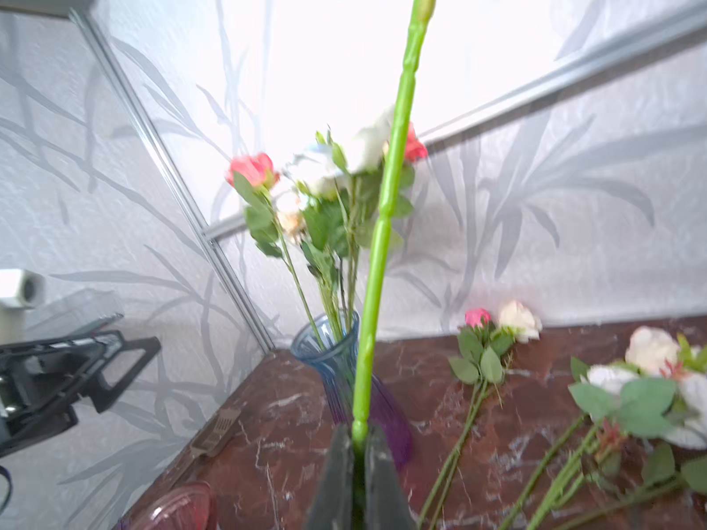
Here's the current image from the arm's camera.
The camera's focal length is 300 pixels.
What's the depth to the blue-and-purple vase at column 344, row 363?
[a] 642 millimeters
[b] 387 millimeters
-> [b]
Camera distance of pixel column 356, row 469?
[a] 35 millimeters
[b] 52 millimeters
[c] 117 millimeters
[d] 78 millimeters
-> [d]
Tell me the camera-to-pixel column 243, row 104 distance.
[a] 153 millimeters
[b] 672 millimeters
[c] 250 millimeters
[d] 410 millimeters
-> [b]
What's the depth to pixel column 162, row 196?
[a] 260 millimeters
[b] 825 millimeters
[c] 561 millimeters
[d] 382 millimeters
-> [b]
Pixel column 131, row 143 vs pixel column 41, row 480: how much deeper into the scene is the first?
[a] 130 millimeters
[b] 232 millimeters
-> [b]
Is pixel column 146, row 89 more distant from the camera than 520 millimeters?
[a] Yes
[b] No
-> [a]
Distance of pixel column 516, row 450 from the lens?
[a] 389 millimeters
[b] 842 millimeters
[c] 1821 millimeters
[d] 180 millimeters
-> [a]
